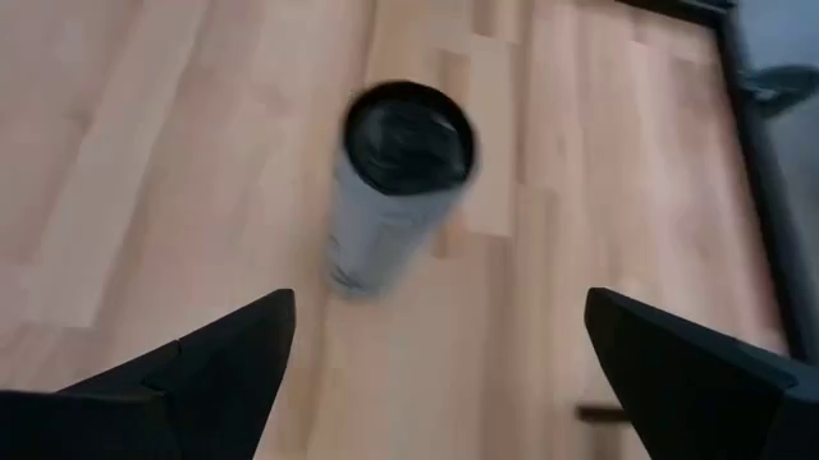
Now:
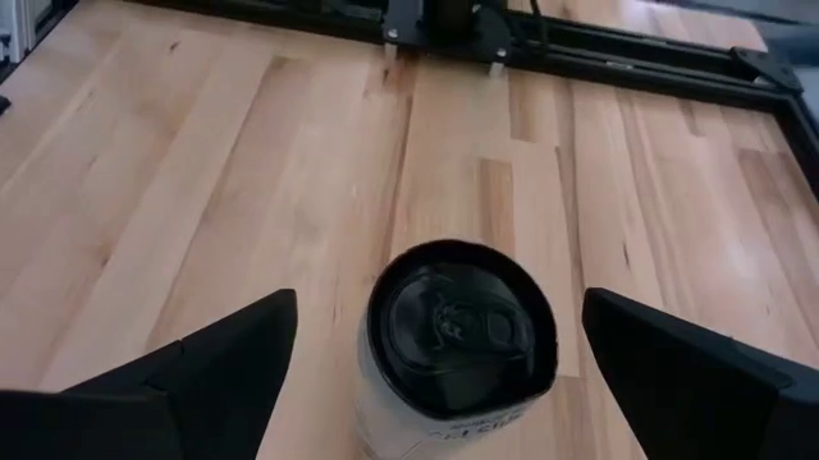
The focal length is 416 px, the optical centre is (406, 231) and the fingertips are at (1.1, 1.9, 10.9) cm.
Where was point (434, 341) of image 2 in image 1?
[390, 151]
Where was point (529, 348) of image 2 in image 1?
[457, 157]
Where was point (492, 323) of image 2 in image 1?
[432, 140]
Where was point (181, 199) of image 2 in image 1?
[155, 70]
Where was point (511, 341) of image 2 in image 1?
[446, 153]
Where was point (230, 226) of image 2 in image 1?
[207, 98]
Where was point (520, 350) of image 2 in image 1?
[451, 158]
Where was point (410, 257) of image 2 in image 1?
[374, 93]
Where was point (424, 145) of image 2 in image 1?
[389, 32]
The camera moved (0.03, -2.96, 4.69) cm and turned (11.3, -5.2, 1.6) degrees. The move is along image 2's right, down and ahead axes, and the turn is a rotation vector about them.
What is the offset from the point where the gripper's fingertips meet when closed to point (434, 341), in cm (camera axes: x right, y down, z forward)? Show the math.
Match in image 1: (390, 151)
Lens distortion: small
Corrected for the turn = (390, 151) rotated by (-11.3, 5.2, -1.6) degrees = (427, 234)
Disparity in y = 234 - 341 = -107 px
Pixels from centre = 234 - 231 = 3 px
Depth = (focal length * move down - pixels from centre * move ahead) / disparity = (416 * (-2.96) - 3 * 4.69) / (-107) = (-1231.36 - 14.07) / (-107) = -1245.43 / (-107) = 11.6 cm
Right of the camera = (x - centre x) * depth / focal length = (434 - 406) * 11.6 / 416 = 0.8 cm
Down from the camera = (y - centre y) * depth / focal length = (341 - 231) * 11.6 / 416 = 3.1 cm
From the fingertips = (right, down, depth) - fingertips = (0.8, 3.1, 11.6) - (1.1, 1.9, 10.9) = (-0.3, 1.2, 0.7) cm
Between the fingers? maybe
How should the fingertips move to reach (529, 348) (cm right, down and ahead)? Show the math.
Match in image 1: (457, 157)
Lens distortion: small
Corrected for the turn = (457, 157) rotated by (-11.3, 5.2, -1.6) degrees = (494, 237)
Disparity in y = 237 - 348 = -111 px
Pixels from centre = 237 - 231 = 6 px
Depth = (focal length * move down - pixels from centre * move ahead) / disparity = (416 * (-2.96) - 6 * 4.69) / (-111) = (-1231.36 - 28.14) / (-111) = -1259.5 / (-111) = 11.3 cm
Right of the camera = (x - centre x) * depth / focal length = (529 - 406) * 11.3 / 416 = 3.3 cm
Down from the camera = (y - centre y) * depth / focal length = (348 - 231) * 11.3 / 416 = 3.2 cm
From the fingertips = (right, down, depth) - fingertips = (3.3, 3.2, 11.3) - (1.1, 1.9, 10.9) = (2.2, 1.3, 0.4) cm
Between the fingers? maybe
